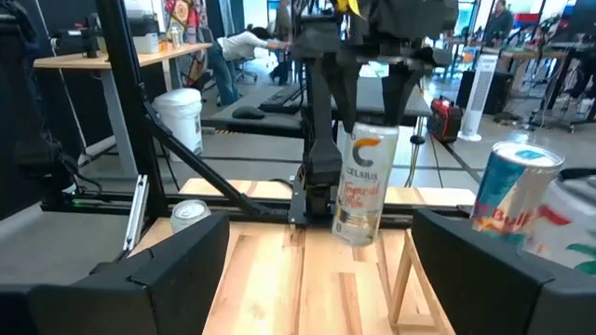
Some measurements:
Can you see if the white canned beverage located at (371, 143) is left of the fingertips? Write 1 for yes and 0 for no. 0
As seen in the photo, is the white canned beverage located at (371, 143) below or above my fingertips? above
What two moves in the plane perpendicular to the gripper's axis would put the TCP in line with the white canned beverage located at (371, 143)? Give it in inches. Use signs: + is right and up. [2.9, -1.4]
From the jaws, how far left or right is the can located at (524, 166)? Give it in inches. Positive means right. 7.1
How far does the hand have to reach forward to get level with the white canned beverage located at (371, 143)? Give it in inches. 9.1
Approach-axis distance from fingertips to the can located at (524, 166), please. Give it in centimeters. 13.9
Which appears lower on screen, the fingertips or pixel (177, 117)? the fingertips
